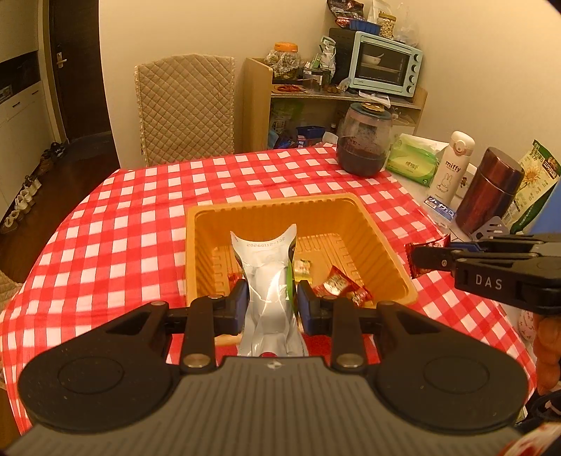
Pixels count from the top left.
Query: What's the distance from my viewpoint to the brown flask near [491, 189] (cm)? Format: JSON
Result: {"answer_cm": 40.0}
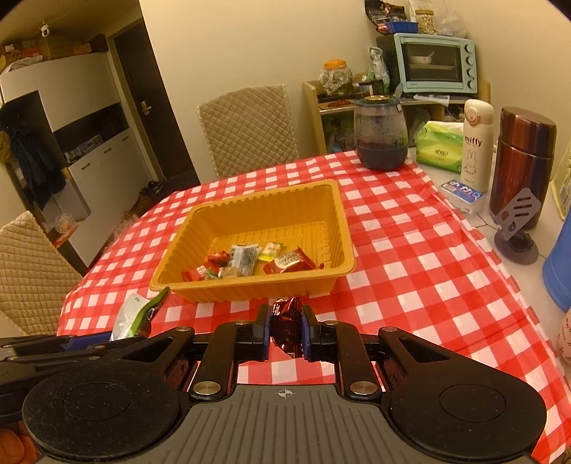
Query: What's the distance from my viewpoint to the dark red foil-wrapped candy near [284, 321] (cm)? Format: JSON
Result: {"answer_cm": 12.2}
